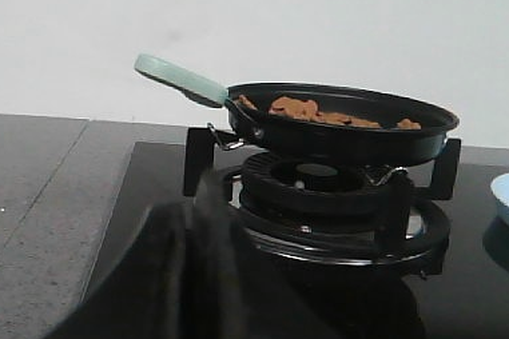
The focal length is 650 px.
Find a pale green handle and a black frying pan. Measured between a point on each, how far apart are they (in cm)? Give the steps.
Pale green handle: at (181, 79), depth ≈ 39.1 cm
Black frying pan: at (344, 134), depth ≈ 39.3 cm
Difference across the image ≈ 10.3 cm
Depth difference = 39.3 − 39.1 = 0.2 cm
Straight-line distance = √(difference across the image² + depth difference²) = √(10.3² + 0.2²) = 10.3 cm
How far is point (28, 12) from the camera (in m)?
0.724
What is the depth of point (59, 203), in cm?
49.4
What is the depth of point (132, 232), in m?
0.440
